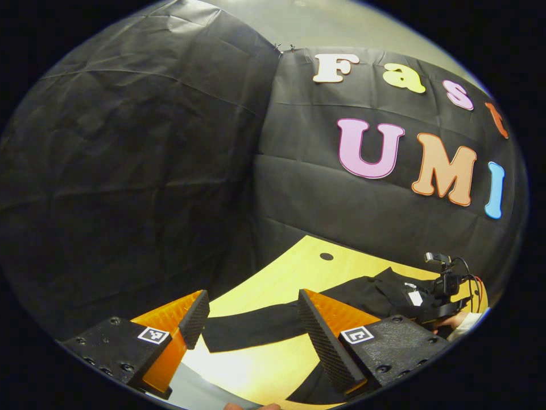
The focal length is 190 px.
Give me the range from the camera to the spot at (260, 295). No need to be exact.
36 centimetres
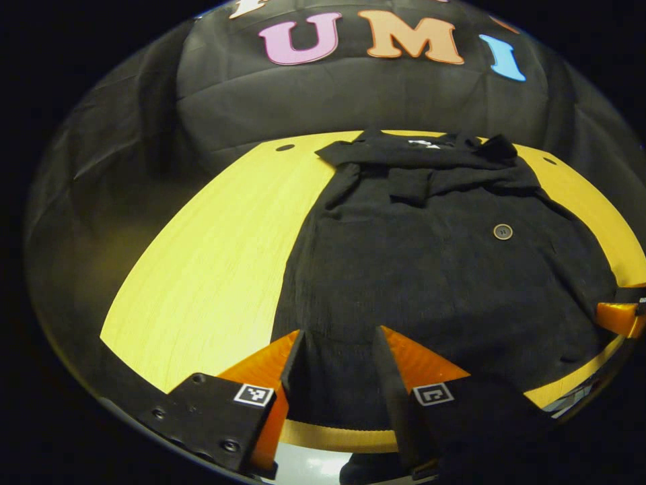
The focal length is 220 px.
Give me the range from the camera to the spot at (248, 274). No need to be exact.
19 centimetres
